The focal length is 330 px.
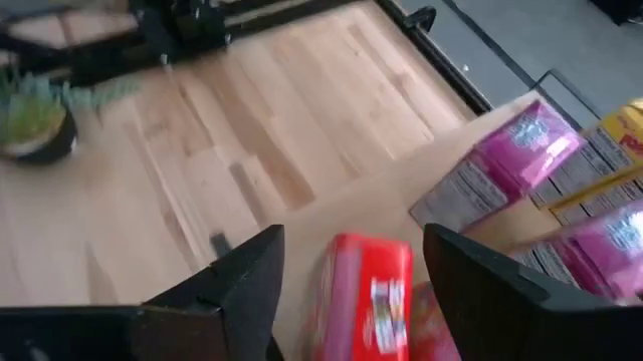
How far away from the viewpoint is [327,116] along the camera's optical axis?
52.2 centimetres

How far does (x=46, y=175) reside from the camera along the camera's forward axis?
42.6 cm

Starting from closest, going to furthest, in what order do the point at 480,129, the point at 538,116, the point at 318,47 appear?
the point at 538,116, the point at 480,129, the point at 318,47

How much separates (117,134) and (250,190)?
21.1 centimetres

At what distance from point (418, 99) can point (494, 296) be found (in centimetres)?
53.2

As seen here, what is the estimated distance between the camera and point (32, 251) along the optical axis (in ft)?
1.267

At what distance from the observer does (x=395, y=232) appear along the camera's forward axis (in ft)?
0.966

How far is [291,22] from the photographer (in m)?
0.600

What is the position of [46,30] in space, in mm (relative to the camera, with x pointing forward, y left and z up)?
(524, 455, 245)

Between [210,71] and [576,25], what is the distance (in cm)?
254.7

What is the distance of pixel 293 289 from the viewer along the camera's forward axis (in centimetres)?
26.3

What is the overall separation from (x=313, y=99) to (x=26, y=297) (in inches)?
17.62

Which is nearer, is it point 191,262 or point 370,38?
point 191,262

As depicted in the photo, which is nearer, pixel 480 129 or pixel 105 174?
pixel 480 129

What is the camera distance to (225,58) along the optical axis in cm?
54.7

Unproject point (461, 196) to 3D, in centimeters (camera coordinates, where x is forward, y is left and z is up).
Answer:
(22.8, -9.5, -1.0)

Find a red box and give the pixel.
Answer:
[364, 297]

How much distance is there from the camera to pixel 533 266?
8.05 inches
